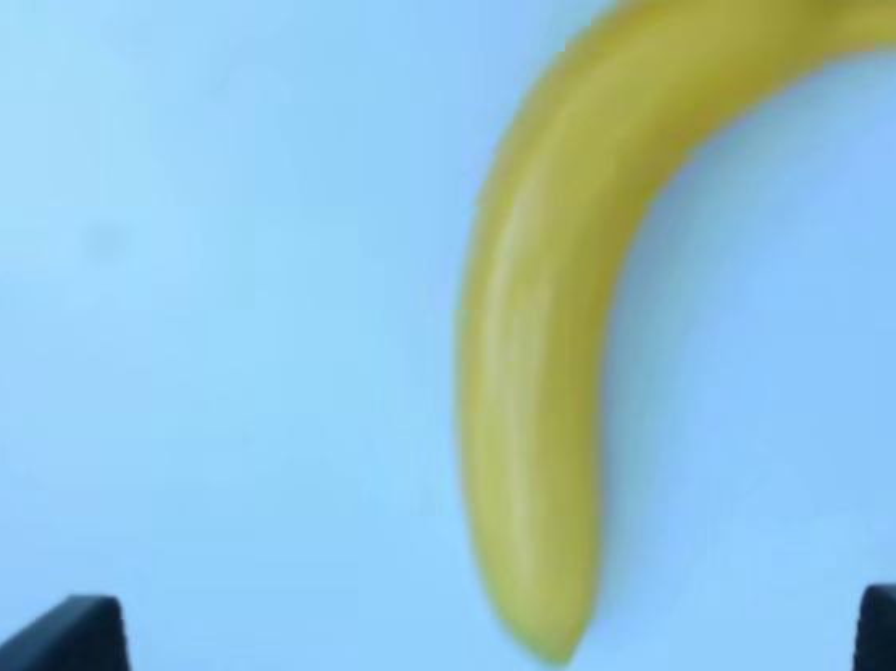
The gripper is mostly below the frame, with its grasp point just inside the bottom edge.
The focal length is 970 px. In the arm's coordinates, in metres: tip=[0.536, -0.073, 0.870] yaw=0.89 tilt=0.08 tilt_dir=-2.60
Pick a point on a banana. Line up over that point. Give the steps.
Banana: at (661, 73)
Going straight down, the gripper lands at: (512, 346)
Gap right in the image ≈ 0.031 m
Gap up in the image ≈ 0.061 m
Image right, in the arm's axes = (cos(yaw), sin(yaw)) = (cos(0.89), sin(0.89)) = (0.629, 0.777)
Image up, in the arm's axes = (-sin(yaw), cos(yaw)) = (-0.777, 0.629)
Move = gap right × image right + gap up × image up = 0.031 × (0.629, 0.777) + 0.061 × (-0.777, 0.629) = (-0.028, 0.062) m
Target = tip + move = (0.536, -0.073) + (-0.028, 0.062) = (0.508, -0.011) m
Length of the move = √((-0.028)² + 0.062²) = 0.068 m
Lined up already (within 0.02 m)? 0.068 ≥ 0.02, so no
